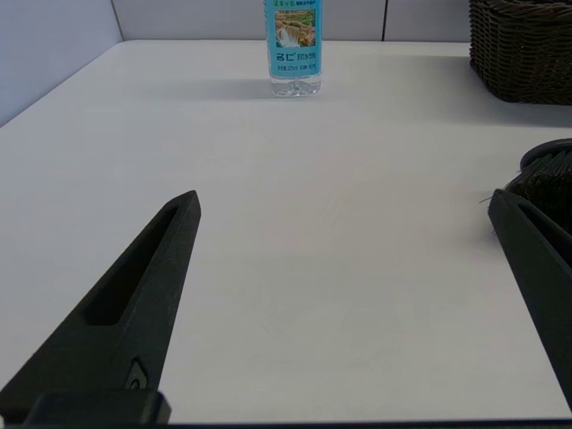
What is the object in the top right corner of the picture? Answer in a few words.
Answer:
A dark brown woven basket
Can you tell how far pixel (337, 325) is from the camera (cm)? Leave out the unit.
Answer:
20.5
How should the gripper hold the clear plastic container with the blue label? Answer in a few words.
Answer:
Gently around its sides, kept upright
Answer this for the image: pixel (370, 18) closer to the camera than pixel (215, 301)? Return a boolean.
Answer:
False
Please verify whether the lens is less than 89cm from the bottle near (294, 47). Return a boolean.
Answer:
True
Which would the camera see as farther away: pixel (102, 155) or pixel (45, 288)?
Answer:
pixel (102, 155)
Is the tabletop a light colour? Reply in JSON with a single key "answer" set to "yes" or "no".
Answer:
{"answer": "yes"}
